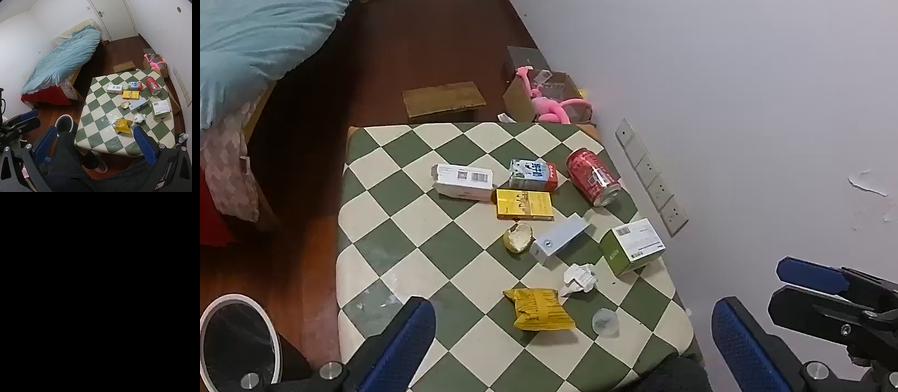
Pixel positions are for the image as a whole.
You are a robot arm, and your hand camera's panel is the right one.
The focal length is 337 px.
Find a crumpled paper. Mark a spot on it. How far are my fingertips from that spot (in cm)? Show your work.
Where the fingertips would meet: pixel (571, 289), depth ~ 13.1 cm
Crumpled paper: pixel (579, 279), depth ~ 49.9 cm
Forward = object depth - fingertip depth = 49.9 - 13.1 = 36.8 cm
Right of the fingertips ~ 1.2 cm
Down from the fingertips ~ 8.3 cm
Total distance = sqrt(forward**2 + right**2 + down**2) = sqrt(36.8**2 + 1.2**2 + 8.3**2) = 37.7 cm
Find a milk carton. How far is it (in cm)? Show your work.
Pixel: (534, 175)
Edges: (509, 173), (557, 177)
Apparent size = sqrt((557 - 509)**2 + (177 - 173)**2) = 48 px
Actual size ~ 8.8 cm
Depth = focal length * actual size / apparent size = 337 * 8.8 / 48 = 61.8 cm
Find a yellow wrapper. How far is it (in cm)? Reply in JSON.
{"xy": [540, 309], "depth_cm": 42.4}
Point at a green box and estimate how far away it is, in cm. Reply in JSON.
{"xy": [633, 246], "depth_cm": 53.9}
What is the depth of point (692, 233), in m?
0.901
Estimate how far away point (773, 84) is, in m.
0.627
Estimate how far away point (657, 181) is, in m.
1.016
